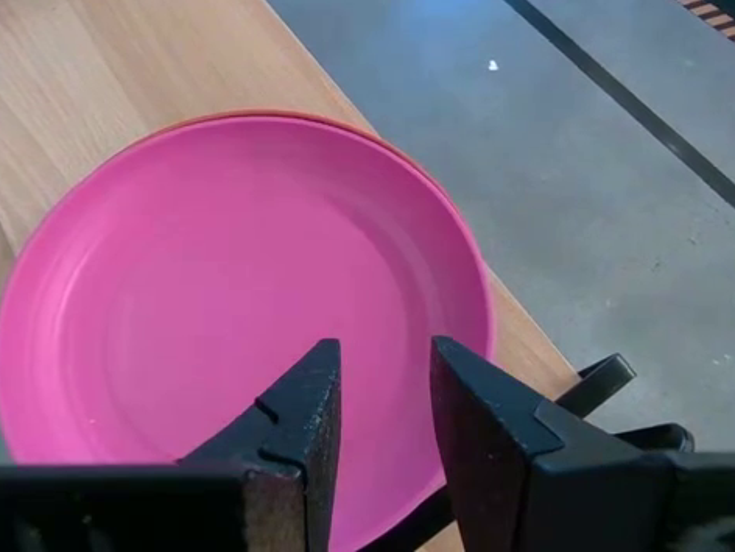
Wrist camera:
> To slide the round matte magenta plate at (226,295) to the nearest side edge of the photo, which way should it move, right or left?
left
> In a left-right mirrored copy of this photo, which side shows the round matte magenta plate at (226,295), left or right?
right
